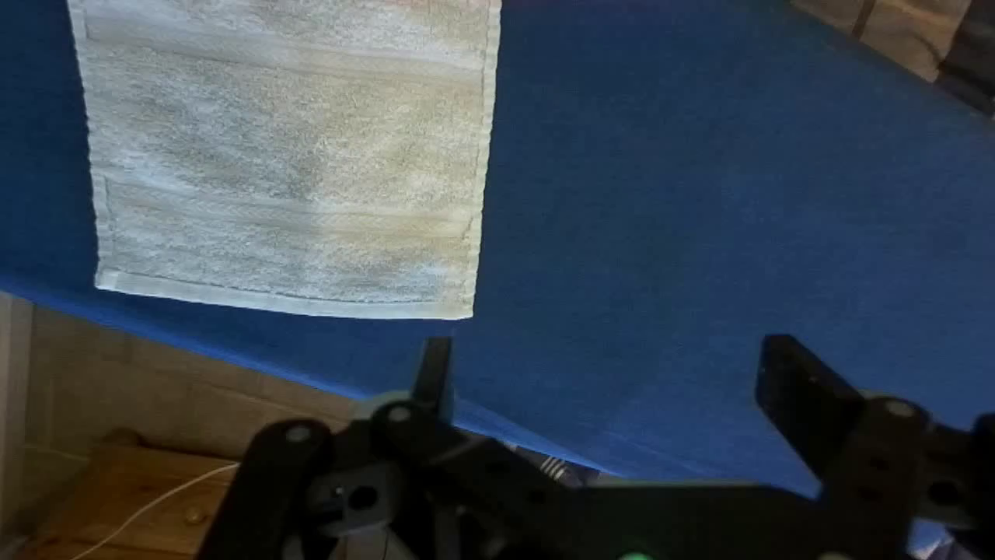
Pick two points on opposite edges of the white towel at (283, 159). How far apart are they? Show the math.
True size ≈ 23.6 cm
Edges: (90, 159), (487, 159)
Apparent size = 487 - 90 = 397 px
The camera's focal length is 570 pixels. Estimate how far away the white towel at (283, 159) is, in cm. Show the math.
Depth = focal length · true size / apparent size = 570 · 23.6 / 397 = 33.9 cm
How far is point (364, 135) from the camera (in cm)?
34.8
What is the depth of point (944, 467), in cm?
11.2
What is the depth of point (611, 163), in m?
0.37
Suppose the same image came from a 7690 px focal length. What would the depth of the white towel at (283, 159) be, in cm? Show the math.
Depth = focal length · true size / apparent size = 7690 · 23.6 / 397 = 457.1 cm
